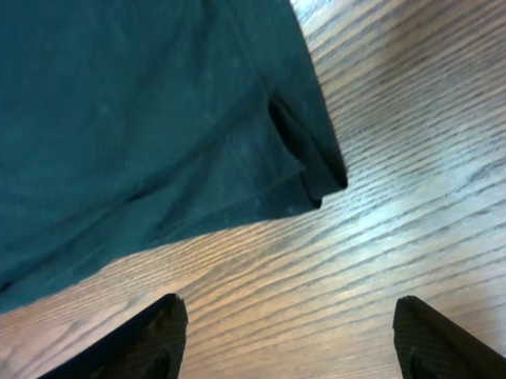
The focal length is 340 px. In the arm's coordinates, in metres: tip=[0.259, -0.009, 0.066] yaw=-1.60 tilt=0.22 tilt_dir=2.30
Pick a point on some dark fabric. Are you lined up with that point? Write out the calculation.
Dark fabric: at (146, 140)
Going straight down, the gripper lands at: (315, 177)
Offset right in the picture ≈ -0.079 m
Offset up in the picture ≈ 0.012 m
Picture right, in the arm's axes = (cos(yaw), sin(yaw)) = (cos(-1.60), sin(-1.60)) = (-0.029, -1.000)
Picture up, in the arm's axes = (-sin(yaw), cos(yaw)) = (1.000, -0.029)
Move = offset right × picture right + offset up × picture up = -0.079 × (-0.029, -1.000) + 0.012 × (1.000, -0.029) = (0.014, 0.079) m
New position = tip + move = (0.259, -0.009) + (0.014, 0.079) = (0.273, 0.070) m
Length of the move = √(0.014² + 0.079²) = 0.080 m
Lined up (within 0.02 m)? 0.080 ≥ 0.02, so no
